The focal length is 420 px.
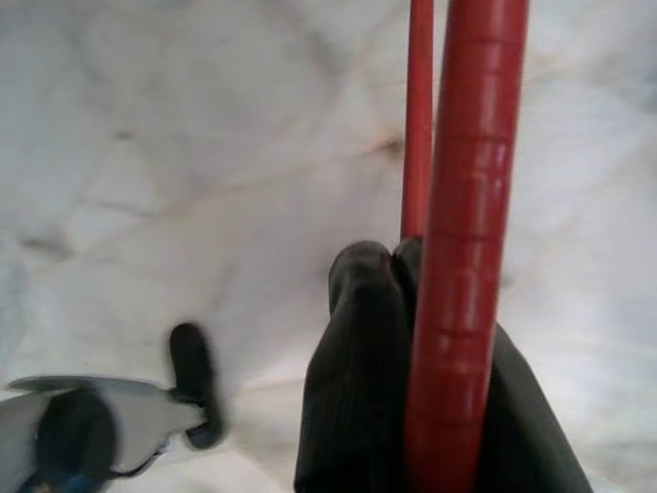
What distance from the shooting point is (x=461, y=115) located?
60mm

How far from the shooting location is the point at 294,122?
640 mm

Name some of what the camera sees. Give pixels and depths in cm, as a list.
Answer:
- red bar [467,226]: 6.0 cm

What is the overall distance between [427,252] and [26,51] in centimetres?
109.3

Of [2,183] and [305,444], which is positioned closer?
[305,444]

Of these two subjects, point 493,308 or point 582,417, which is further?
point 582,417

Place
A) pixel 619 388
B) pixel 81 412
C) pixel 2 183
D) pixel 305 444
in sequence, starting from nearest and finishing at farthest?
pixel 305 444 < pixel 81 412 < pixel 619 388 < pixel 2 183

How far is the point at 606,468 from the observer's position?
1.809ft

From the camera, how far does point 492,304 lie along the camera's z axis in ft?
0.203

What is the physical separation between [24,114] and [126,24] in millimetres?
279

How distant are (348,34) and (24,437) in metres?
0.611

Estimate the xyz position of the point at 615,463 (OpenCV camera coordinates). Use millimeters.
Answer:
(378, 294, 551)

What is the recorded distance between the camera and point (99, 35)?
848 millimetres

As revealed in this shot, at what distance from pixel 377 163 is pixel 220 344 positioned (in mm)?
357

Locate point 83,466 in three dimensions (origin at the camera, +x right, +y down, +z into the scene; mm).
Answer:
(-181, 166, 306)

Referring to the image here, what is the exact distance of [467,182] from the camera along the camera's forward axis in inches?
2.36

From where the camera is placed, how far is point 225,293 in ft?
2.074

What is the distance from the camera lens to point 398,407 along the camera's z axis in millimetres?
60
